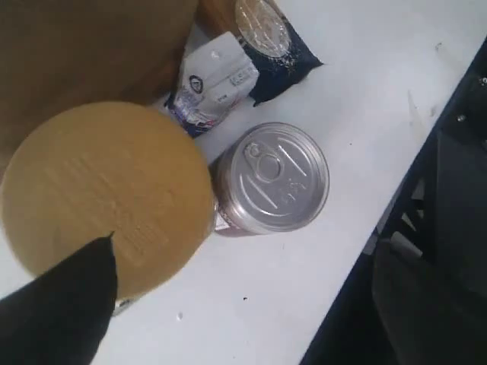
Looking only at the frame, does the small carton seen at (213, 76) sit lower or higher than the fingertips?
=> higher
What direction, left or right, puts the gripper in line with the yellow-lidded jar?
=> left
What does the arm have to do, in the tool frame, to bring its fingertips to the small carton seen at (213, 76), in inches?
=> 0.9 inches left, then 1.5 inches up, then 6.7 inches forward
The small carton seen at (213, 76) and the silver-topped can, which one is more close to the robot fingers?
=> the silver-topped can
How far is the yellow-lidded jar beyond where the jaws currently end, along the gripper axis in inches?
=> 2.3 inches
